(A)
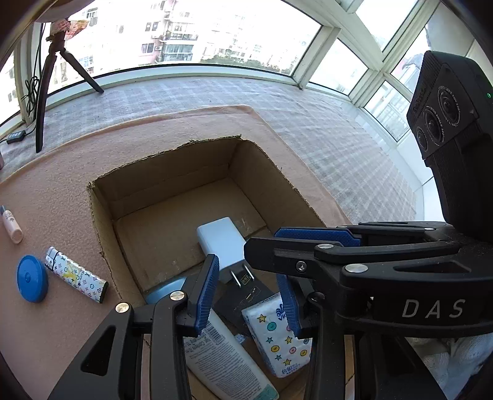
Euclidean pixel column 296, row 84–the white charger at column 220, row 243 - 75 cm
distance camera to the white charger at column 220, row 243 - 16 cm
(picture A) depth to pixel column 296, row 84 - 63 cm
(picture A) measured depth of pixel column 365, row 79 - 86 cm
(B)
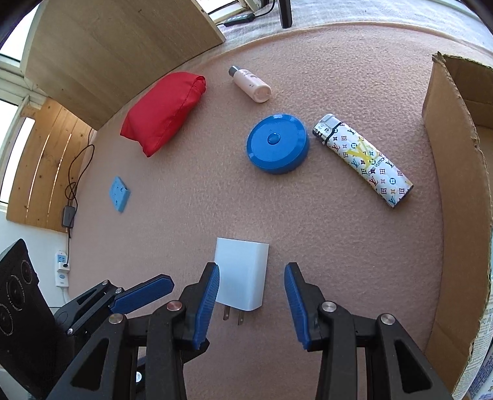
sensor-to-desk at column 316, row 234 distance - 13 cm
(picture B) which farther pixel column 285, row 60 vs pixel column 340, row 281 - Pixel column 285, row 60
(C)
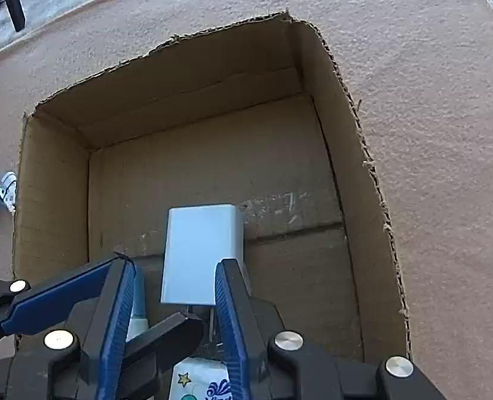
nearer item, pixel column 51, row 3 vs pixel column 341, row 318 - Pixel column 341, row 318
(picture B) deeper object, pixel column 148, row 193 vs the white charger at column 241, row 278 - Pixel column 148, row 193
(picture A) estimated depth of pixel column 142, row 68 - 31 cm
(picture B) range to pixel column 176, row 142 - 23 cm
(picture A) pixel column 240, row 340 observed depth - 14 cm
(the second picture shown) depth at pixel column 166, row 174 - 23 cm
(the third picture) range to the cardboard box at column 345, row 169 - 17 cm
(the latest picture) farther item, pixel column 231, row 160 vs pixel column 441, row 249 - Pixel column 231, row 160
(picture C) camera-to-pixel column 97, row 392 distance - 6 cm
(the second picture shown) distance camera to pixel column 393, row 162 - 11 cm
